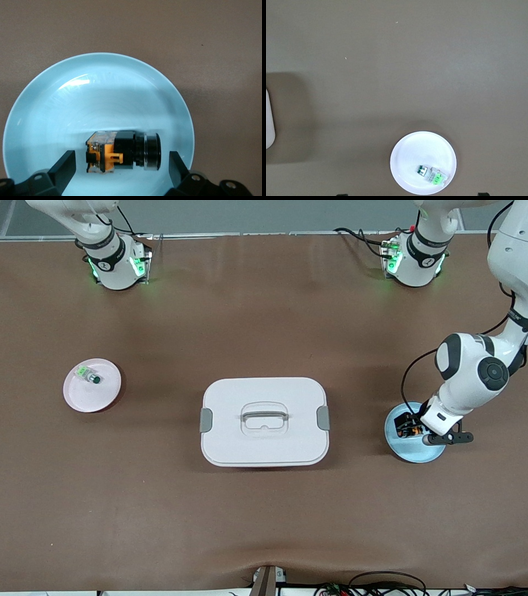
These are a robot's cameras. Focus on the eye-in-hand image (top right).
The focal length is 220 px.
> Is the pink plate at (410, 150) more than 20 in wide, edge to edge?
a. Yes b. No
b
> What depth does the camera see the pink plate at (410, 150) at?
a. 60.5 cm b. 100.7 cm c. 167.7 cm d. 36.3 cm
a
